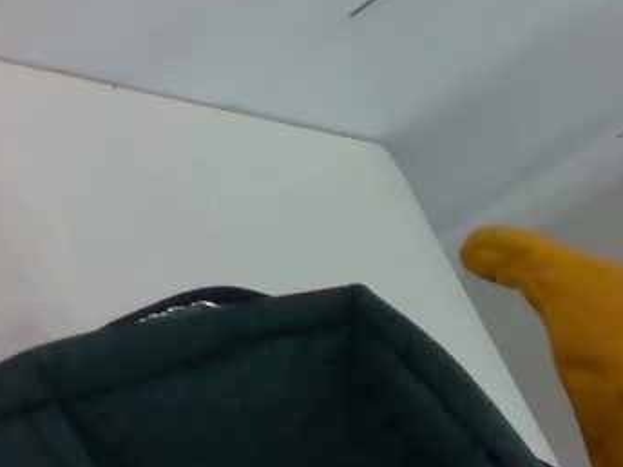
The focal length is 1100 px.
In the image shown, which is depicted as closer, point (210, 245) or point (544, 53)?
point (210, 245)

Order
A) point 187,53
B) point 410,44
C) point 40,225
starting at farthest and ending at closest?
point 410,44 → point 187,53 → point 40,225

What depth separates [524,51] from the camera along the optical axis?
83.6 centimetres

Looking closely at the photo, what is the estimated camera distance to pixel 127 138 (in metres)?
0.584

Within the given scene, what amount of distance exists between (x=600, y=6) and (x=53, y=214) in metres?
0.484

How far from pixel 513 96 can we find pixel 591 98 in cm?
14.4

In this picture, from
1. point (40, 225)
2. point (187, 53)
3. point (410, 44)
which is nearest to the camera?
point (40, 225)

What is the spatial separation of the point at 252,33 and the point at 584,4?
11.86 inches

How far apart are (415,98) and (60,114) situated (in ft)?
1.150

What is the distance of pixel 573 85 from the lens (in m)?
0.977

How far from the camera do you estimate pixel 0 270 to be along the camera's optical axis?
1.489ft

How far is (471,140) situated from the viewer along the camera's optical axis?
994 mm

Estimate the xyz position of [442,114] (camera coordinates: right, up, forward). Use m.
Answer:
(0.107, 0.097, 0.893)

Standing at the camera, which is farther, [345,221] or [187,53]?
[345,221]

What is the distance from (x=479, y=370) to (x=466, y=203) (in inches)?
15.75

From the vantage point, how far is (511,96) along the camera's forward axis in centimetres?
93.0

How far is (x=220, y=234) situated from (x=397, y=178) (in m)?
0.313

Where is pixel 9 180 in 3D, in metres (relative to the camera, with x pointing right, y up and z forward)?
(-0.131, 0.023, 0.487)

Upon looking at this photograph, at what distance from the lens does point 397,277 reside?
795 millimetres

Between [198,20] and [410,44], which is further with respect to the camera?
[410,44]

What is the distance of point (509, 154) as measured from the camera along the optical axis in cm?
109.5

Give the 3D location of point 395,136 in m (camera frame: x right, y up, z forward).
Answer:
(0.068, 0.079, 0.895)

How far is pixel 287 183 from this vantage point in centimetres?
71.9
